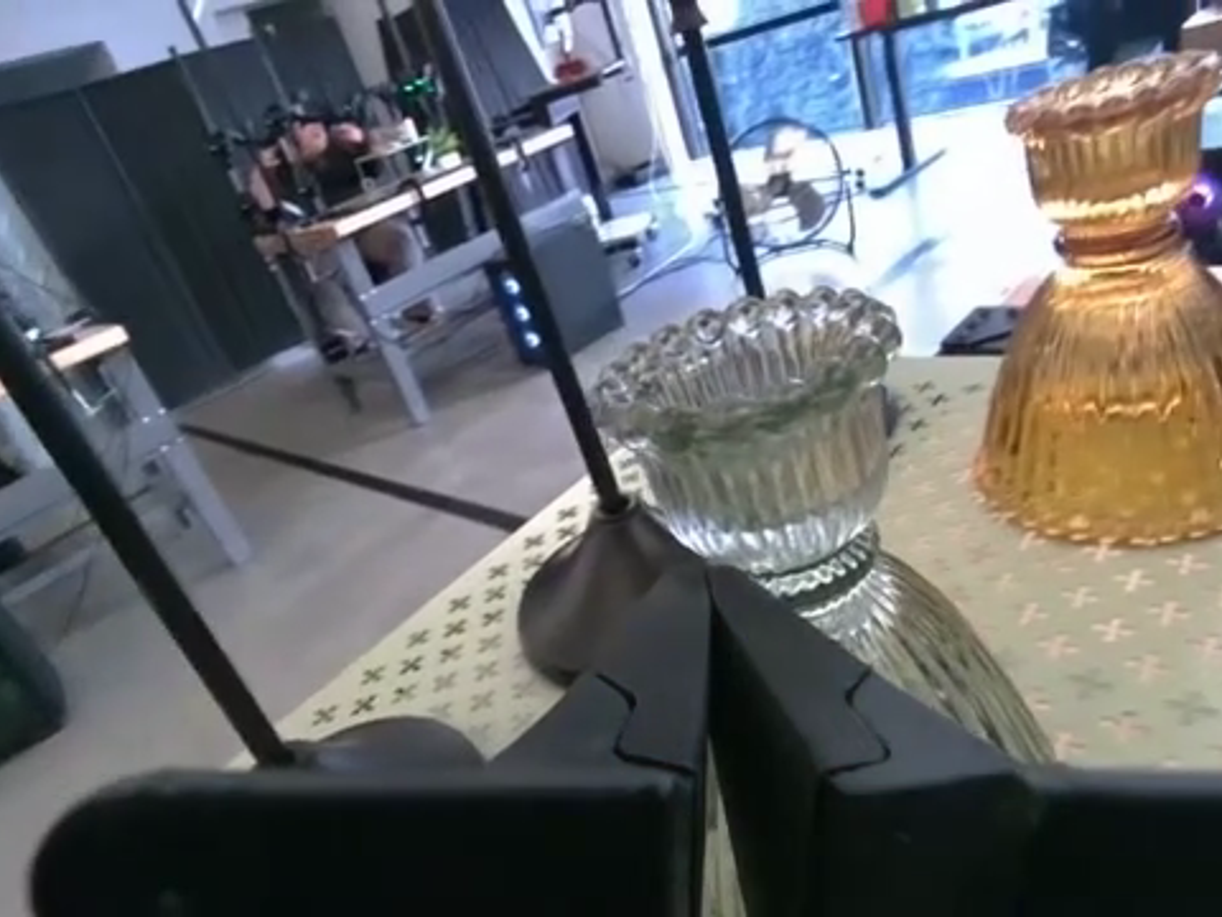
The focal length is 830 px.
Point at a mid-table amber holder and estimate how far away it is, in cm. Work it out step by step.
Location: (1139, 454)
Opposite edges: (1060, 85), (1153, 544)
Apparent size = sqrt((1153 - 1060)^2 + (544 - 85)^2) = 468 px
Physical size ≈ 10.3 cm
Depth = focal length * physical size / apparent size = 830 * 10.3 / 468 = 18.3 cm
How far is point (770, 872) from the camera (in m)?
0.075
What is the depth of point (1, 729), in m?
2.089
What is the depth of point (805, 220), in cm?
370.6
